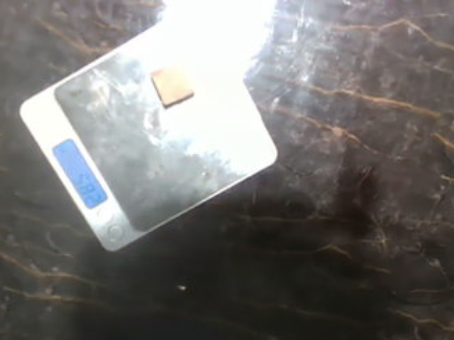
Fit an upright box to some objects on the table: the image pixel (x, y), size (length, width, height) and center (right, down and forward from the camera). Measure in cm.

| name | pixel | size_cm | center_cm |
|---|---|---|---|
| silver digital scale | [156, 128] | [12.7, 10.5, 2.2] | [-4.7, -2.2, 39.3] |

